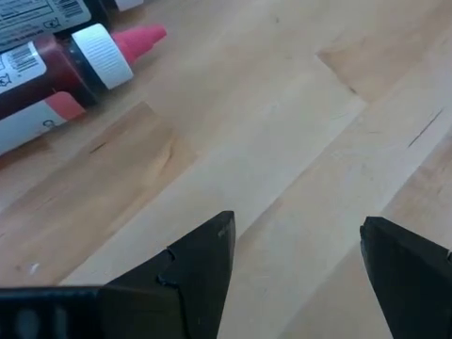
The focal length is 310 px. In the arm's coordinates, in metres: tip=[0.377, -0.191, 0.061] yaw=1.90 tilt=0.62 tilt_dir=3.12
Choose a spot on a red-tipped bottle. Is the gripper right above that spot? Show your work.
Red-tipped bottle: at (33, 80)
Spot straight below the gripper: (269, 231)
Offset right in the picture: about -0.105 m
Offset up in the picture: about 0.058 m
Picture right, in the arm's axes = (cos(yaw), sin(yaw)) = (cos(1.90), sin(1.90)) = (-0.323, 0.946)
Picture up, in the arm's axes = (-sin(yaw), cos(yaw)) = (-0.946, -0.323)
Move = offset right * picture right + offset up * picture up = -0.105 * (-0.323, 0.946) + 0.058 * (-0.946, -0.323) = (-0.021, -0.118) m
New position = tip + move = (0.377, -0.191) + (-0.021, -0.118) = (0.356, -0.309) m
Distance to move = sqrt((-0.021)^2 + (-0.118)^2) = 0.120 m
Lined up (within 0.02 m)? 0.120 >= 0.02, so no
